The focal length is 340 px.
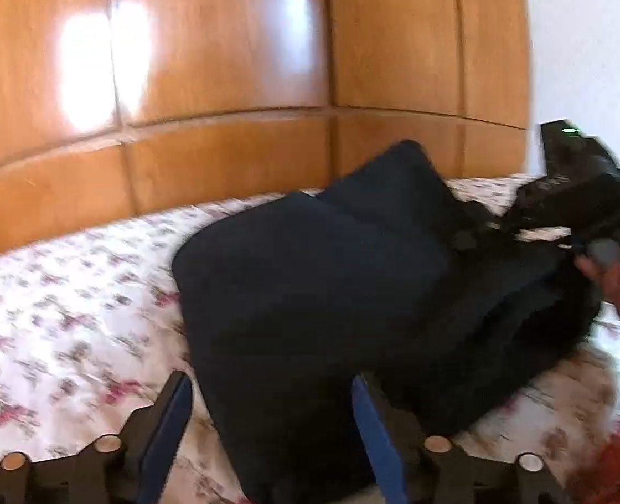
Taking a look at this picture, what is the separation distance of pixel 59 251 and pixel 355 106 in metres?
0.597

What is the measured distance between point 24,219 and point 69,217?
0.094 m

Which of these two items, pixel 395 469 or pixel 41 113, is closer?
pixel 395 469

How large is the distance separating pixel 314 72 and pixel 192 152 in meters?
0.273

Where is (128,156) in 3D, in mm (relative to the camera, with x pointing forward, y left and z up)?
(507, 306, 171)

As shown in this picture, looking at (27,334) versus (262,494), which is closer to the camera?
(262,494)

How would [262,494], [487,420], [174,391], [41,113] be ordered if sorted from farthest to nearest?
[41,113] → [487,420] → [262,494] → [174,391]

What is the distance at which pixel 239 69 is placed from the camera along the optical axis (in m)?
0.527

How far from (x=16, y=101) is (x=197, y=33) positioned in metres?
0.336

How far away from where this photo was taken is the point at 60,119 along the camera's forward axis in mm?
424

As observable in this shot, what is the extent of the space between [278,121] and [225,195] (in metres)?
0.172

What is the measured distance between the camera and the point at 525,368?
18.4cm

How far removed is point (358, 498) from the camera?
0.134 meters

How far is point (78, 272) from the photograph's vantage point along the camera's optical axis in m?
0.339

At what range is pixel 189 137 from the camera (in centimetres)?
54.1

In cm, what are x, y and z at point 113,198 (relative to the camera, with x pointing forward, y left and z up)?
(52.1, 34.3, 10.1)

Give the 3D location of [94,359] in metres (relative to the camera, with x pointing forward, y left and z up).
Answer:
(0.214, 0.166, -0.082)

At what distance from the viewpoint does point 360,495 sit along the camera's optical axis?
0.135m

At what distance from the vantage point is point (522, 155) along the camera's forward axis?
92.8 cm

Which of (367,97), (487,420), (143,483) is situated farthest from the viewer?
(367,97)

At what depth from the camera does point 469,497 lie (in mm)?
51

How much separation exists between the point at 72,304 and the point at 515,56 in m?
1.183
